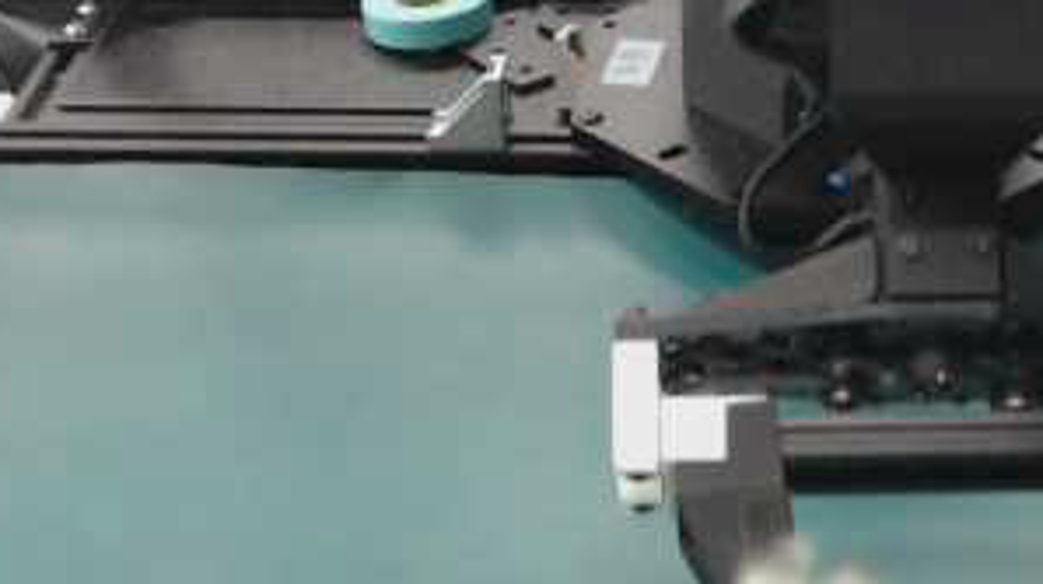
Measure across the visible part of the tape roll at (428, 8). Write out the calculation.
True span ≈ 5.5 cm
Edge pixels: (363, 23), (495, 8)
Span in pixels = √((495 - 363)² + (23 - 8)²) = 133 px
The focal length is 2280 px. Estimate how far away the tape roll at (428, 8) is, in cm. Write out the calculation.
Distance = focal length × true span / span in pixels = 2280 × 5.5 / 133 = 94.3 cm
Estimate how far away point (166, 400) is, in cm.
71.9
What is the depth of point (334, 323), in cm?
76.1
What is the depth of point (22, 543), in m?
0.651
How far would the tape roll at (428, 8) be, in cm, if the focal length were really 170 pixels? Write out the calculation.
Distance = focal length × true span / span in pixels = 170 × 5.5 / 133 = 7.0 cm
